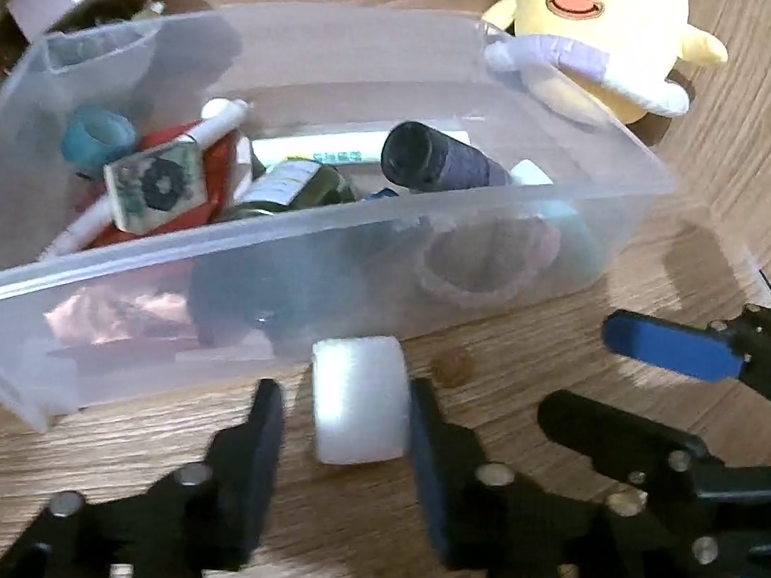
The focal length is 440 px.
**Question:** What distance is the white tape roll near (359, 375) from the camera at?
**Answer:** 0.114 m.

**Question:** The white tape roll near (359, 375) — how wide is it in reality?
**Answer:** 0.025 m.

